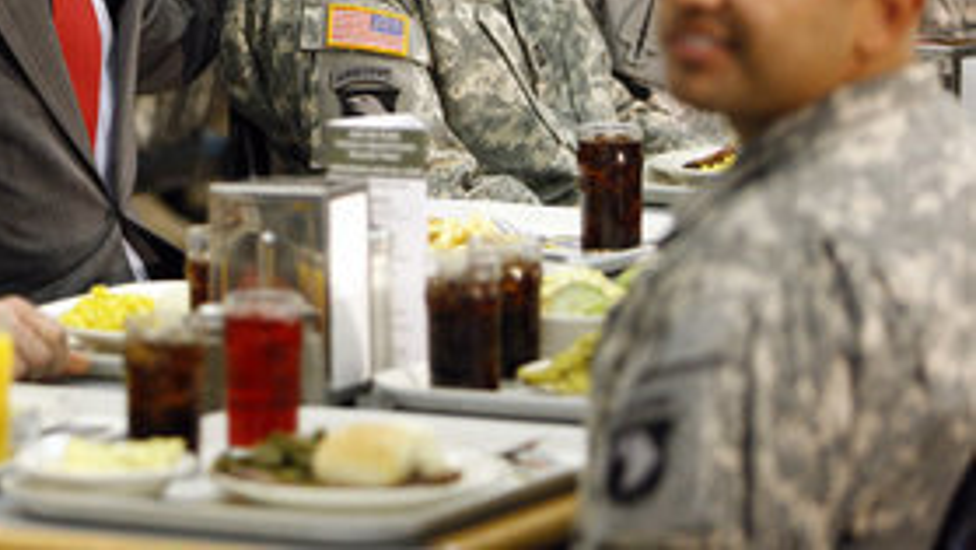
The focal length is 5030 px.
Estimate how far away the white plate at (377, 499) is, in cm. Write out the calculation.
Edges: (220, 495), (510, 472)
Actual span ~ 23.4 cm
Span in the image = sqrt((510 - 220)**2 + (495 - 472)**2) = 291 px
Depth = focal length * actual span / span in the image = 5030 * 23.4 / 291 = 404.5 cm
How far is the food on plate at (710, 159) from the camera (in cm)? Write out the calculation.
Edges: (684, 168), (737, 148)
Actual span ~ 7.3 cm
Span in the image = sqrt((737 - 684)**2 + (168 - 148)**2) = 57 px
Depth = focal length * actual span / span in the image = 5030 * 7.3 / 57 = 644.2 cm
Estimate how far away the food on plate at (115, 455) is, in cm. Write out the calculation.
Edges: (59, 455), (189, 455)
Actual span ~ 10.8 cm
Span in the image = 189 - 59 = 130 px
Depth = focal length * actual span / span in the image = 5030 * 10.8 / 130 = 417.9 cm
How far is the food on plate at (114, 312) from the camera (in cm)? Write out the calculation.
Edges: (69, 306), (152, 314)
Actual span ~ 8.7 cm
Span in the image = sqrt((152 - 69)**2 + (314 - 306)**2) = 83 px
Depth = focal length * actual span / span in the image = 5030 * 8.7 / 83 = 527.2 cm
